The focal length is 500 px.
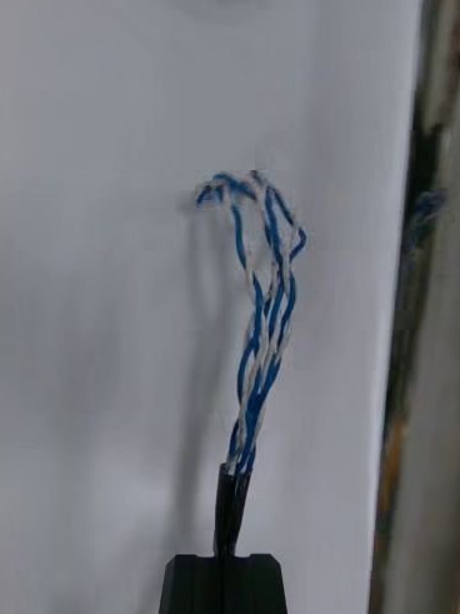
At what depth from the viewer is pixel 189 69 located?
100mm

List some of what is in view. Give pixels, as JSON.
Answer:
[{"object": "blue-white cable", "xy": [258, 305]}]

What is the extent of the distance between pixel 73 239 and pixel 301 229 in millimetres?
50

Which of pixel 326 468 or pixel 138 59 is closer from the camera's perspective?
pixel 138 59

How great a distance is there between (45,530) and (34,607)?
2.4 centimetres

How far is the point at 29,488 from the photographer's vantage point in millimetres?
115

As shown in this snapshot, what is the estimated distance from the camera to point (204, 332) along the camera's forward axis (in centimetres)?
11.4

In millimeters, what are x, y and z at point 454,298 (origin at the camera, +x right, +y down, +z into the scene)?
(50, -2, 110)

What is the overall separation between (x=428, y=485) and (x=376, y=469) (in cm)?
1.5

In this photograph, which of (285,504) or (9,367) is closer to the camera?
(9,367)

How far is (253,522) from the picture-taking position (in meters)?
0.129

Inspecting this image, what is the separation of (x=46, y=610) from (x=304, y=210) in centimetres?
12.1

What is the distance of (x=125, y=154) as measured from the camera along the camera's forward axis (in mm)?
102

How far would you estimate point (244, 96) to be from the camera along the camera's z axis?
0.103 meters

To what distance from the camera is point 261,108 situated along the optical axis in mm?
105

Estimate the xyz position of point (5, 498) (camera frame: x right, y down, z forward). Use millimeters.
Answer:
(-54, 46, 115)

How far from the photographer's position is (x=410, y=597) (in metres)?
0.127
